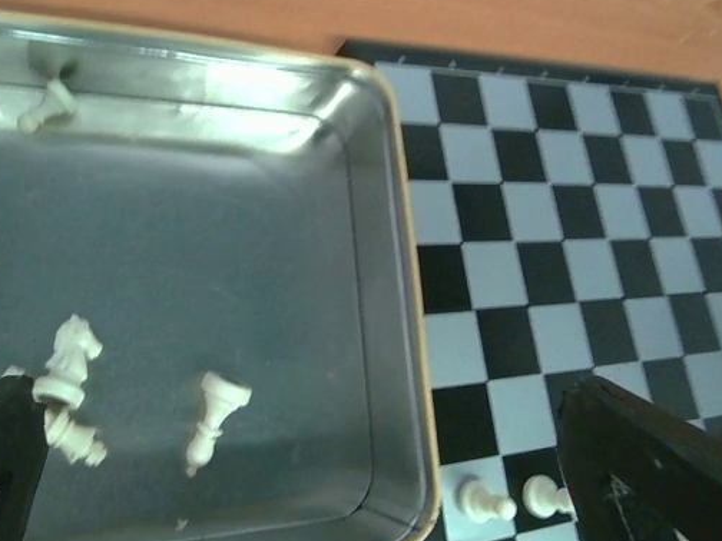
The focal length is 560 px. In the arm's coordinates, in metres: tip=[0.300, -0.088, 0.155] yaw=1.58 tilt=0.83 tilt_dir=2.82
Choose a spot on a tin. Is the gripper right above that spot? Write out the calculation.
Tin: pixel (393, 294)
Spot straight below the gripper: (183, 409)
Gap right in the image: about 0.076 m
Gap up in the image: about 0.044 m
Image right, in the arm's axes = (cos(yaw), sin(yaw)) = (cos(1.58), sin(1.58)) = (-0.009, 1.000)
Image up, in the arm's axes = (-sin(yaw), cos(yaw)) = (-1.000, -0.009)
Move = gap right * image right + gap up * image up = 0.076 * (-0.009, 1.000) + 0.044 * (-1.000, -0.009) = (-0.045, 0.076) m
Target = tip + move = (0.300, -0.088) + (-0.045, 0.076) = (0.255, -0.012) m
Distance to move = sqrt((-0.045)^2 + 0.076^2) = 0.088 m
Lined up (within 0.02 m)? 0.088 >= 0.02, so no
